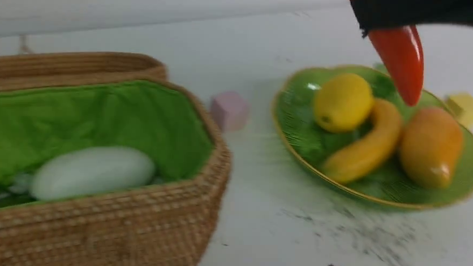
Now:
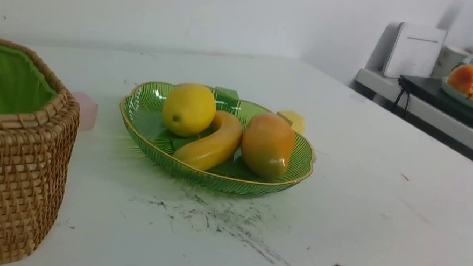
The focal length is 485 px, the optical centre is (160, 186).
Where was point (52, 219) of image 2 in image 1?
[208, 241]
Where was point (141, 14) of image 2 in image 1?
out of view
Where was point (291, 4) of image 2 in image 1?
out of view
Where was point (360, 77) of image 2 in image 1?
out of view
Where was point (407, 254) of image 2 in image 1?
out of view
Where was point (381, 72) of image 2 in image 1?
out of view
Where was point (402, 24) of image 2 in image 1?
out of view
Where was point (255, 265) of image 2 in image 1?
out of view
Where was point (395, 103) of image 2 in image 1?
out of view
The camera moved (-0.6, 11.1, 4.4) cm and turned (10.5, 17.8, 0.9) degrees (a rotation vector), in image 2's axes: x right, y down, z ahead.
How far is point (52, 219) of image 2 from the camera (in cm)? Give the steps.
Match in image 1: (208, 241)
Lens distortion: small
Corrected for the turn = (208, 241) rotated by (-10.5, -17.8, -0.9) degrees = (56, 337)
Disparity in y = 337 - 219 = 118 px
Pixels from centre = 337 - 186 = 151 px
Depth = (focal length × move down - pixels from centre × move ahead) / disparity = (485 × 11.1 - 151 × 4.4) / 118 = (5383.5 - 664.4) / 118 = 4719.1 / 118 = 40.0 cm
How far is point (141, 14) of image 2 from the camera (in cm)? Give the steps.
Match in image 1: out of view, so can't triangulate
Depth by eye ≈ 84.8 cm
